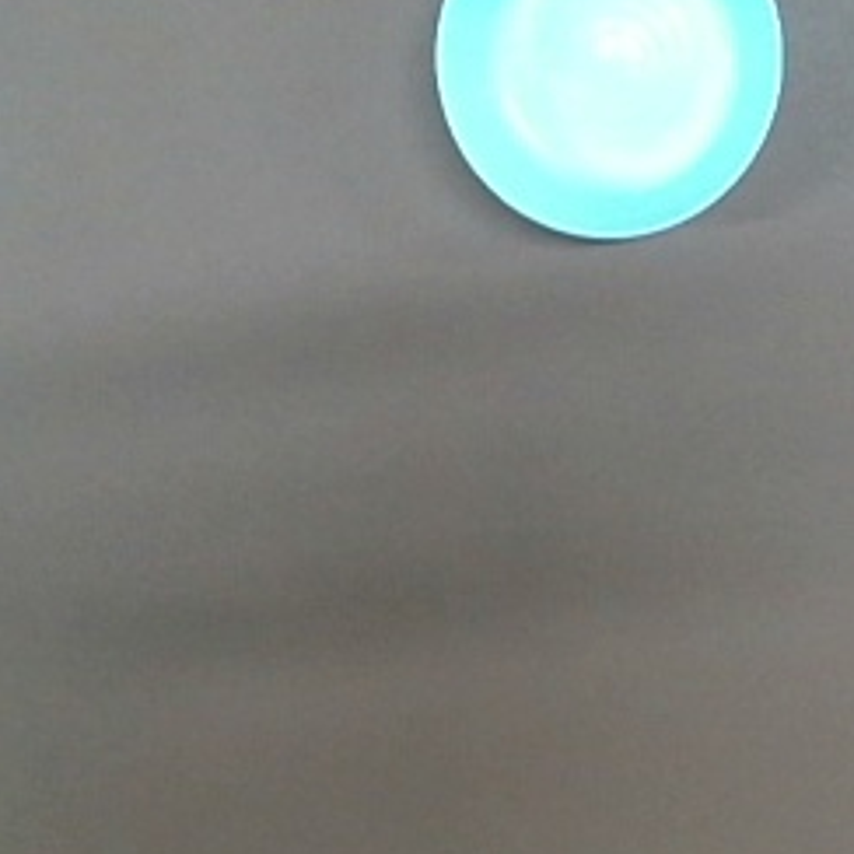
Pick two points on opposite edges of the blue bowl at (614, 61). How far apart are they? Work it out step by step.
Actual size ≈ 12.3 cm
Edges: (435, 57), (782, 57)
Size in pixels = 782 − 435 = 347 px
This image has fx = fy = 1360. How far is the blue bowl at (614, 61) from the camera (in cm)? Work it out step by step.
Distance from the camera = focal length × actual size ÷ size in pixels = 1360 × 12.3 ÷ 347 = 48.2 cm
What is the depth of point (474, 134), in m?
0.49
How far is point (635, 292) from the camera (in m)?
0.53
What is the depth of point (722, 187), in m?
0.49
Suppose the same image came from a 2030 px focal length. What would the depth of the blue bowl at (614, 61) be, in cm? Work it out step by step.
Distance from the camera = focal length × actual size ÷ size in pixels = 2030 × 12.3 ÷ 347 = 72.0 cm
